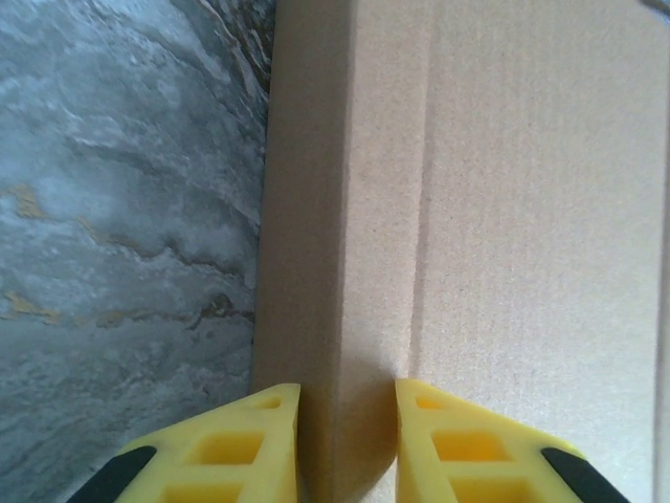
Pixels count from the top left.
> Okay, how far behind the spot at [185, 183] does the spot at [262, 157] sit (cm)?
2.3 cm
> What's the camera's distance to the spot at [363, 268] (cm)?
9.0 cm
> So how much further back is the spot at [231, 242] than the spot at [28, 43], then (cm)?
4.1 cm
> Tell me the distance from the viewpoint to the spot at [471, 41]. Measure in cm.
11.3 cm
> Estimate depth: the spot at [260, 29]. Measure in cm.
12.9 cm
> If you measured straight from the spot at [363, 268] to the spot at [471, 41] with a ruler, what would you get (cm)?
7.3 cm
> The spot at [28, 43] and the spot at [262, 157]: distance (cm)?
6.3 cm
